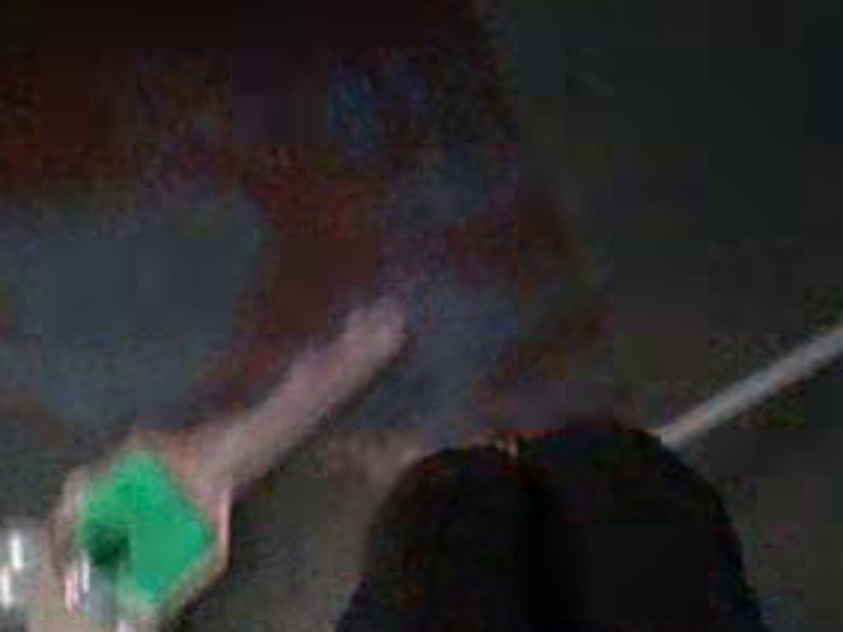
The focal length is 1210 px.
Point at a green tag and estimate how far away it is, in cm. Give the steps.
Location: (147, 538)
Endpoints: (97, 572), (187, 498)
Apparent size = √((187 - 97)² + (572 - 498)²) = 117 px
True size ≈ 1.4 cm
Depth = focal length × true size / apparent size = 1210 × 1.4 / 117 = 14.5 cm
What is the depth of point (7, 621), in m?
0.147
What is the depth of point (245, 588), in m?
0.138
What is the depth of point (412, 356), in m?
0.144
